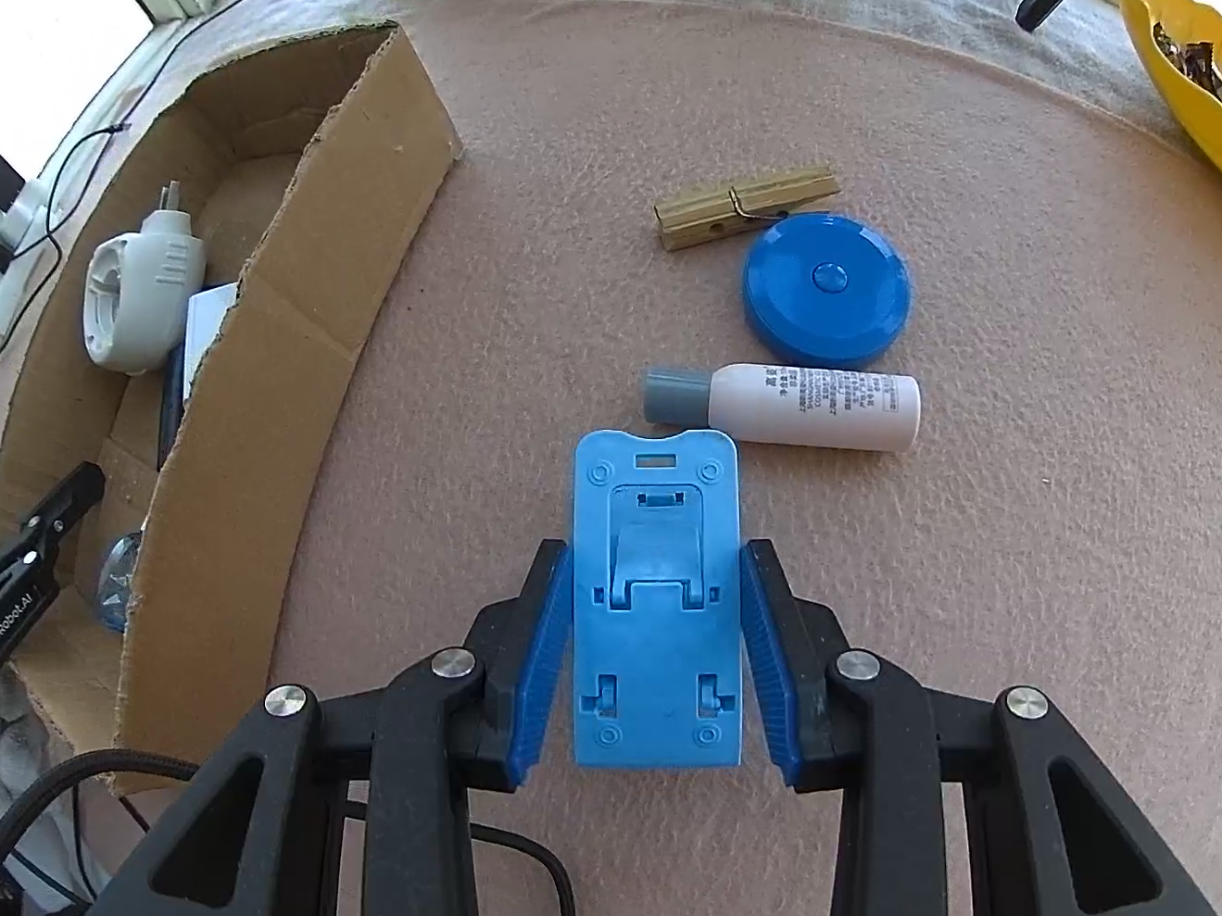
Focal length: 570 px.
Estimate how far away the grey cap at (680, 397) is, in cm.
14.7
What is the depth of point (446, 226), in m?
0.192
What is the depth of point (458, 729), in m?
0.067
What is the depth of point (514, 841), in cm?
12.1
